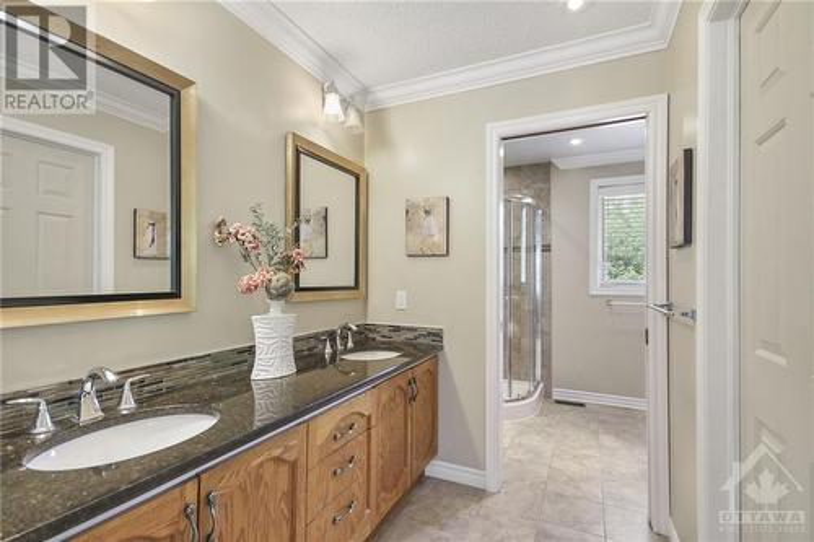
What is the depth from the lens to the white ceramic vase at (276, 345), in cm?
160.4
